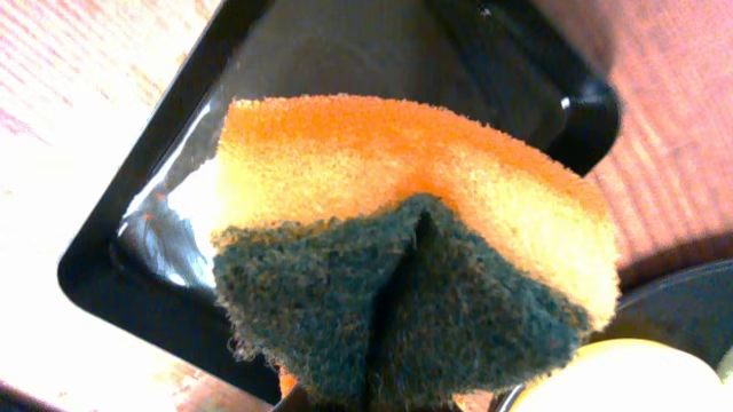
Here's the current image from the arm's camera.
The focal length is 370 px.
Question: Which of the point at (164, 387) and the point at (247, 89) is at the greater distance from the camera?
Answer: The point at (164, 387).

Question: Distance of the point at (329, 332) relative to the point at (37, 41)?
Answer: 23.2 centimeters.

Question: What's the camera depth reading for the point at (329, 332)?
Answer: 6.4 centimeters.

